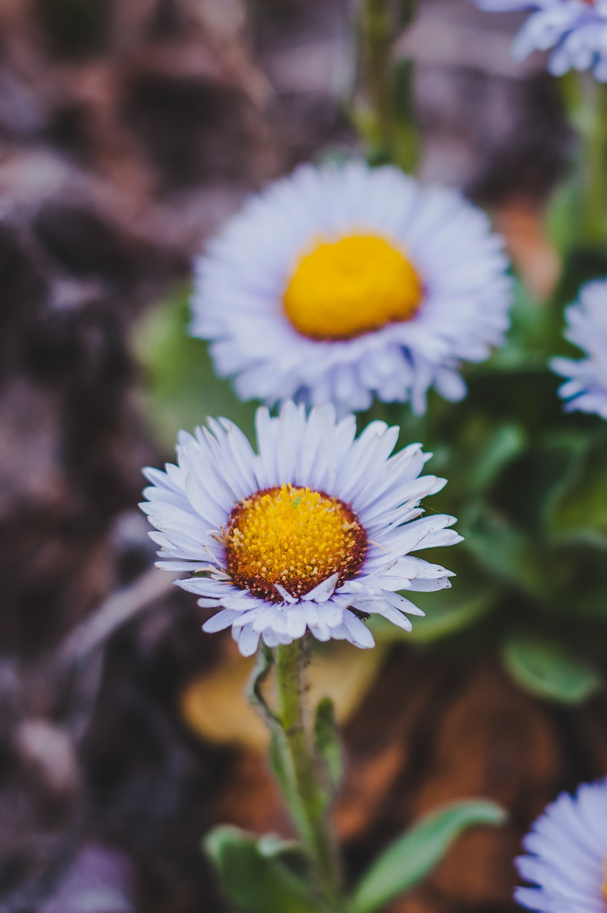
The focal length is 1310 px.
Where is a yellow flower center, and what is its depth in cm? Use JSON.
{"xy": [291, 540], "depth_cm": 15.5}
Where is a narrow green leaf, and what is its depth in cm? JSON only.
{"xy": [328, 741], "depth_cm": 17.4}
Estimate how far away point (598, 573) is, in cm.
22.8
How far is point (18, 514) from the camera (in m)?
0.249
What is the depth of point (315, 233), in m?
0.238
